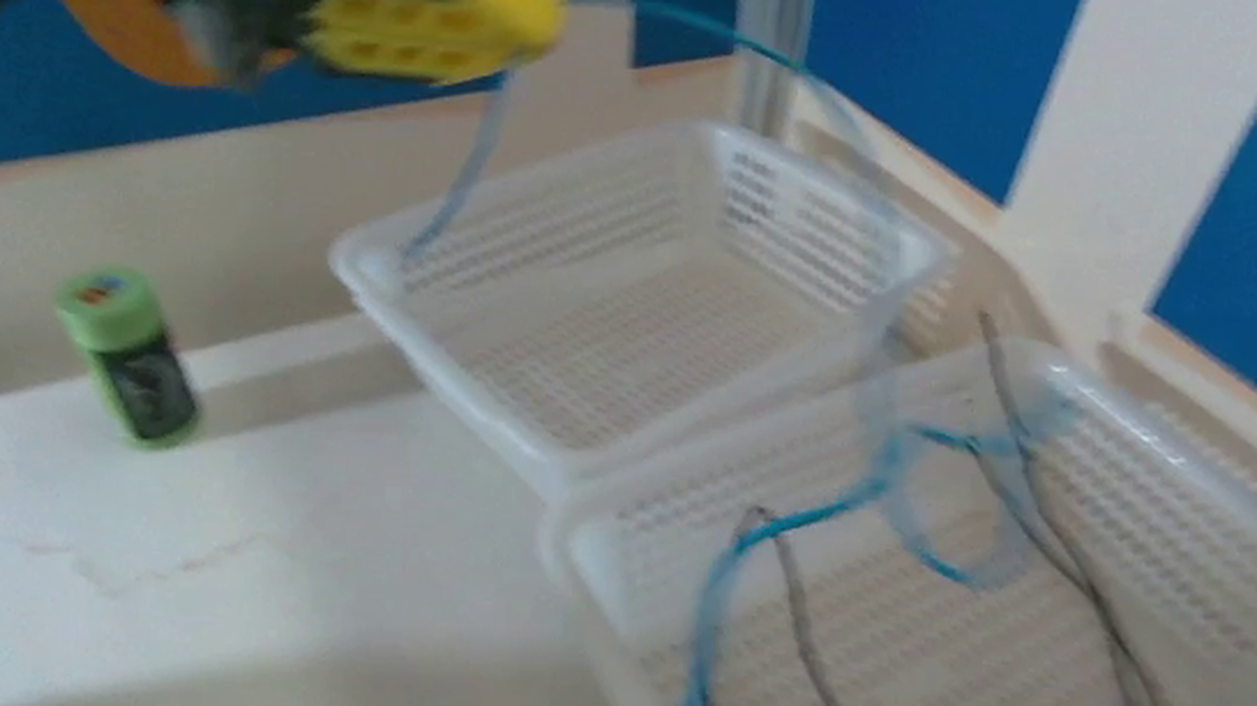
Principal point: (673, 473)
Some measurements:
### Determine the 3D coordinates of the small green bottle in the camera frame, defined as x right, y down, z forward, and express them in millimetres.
(-317, -91, 503)

